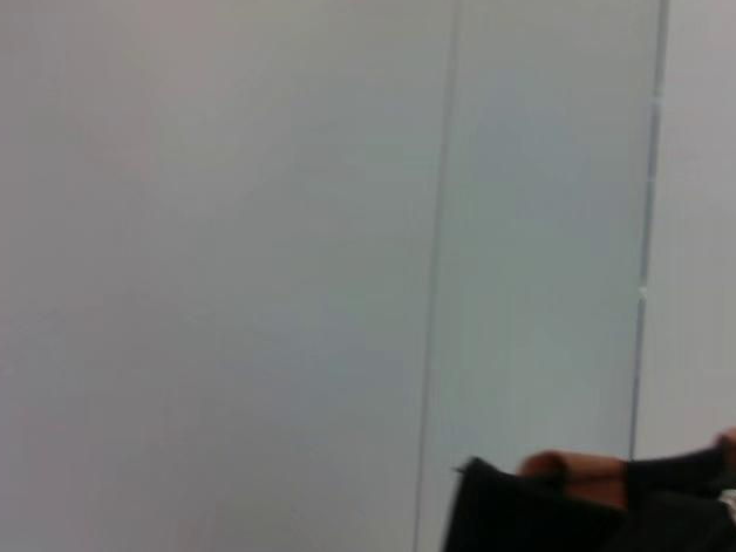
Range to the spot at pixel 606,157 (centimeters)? 77.2cm
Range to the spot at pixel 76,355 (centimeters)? 36.8cm
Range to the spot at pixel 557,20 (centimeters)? 68.1cm
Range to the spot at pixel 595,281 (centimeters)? 77.6cm
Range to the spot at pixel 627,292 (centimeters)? 83.4cm
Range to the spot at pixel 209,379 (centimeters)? 42.6cm
